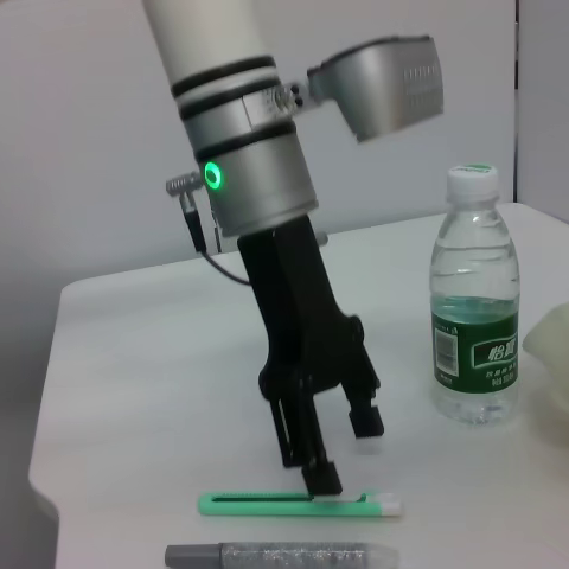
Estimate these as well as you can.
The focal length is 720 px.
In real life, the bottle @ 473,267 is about 18 centimetres long.
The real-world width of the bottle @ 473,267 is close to 6 centimetres.
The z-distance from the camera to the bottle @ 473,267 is 47 centimetres.
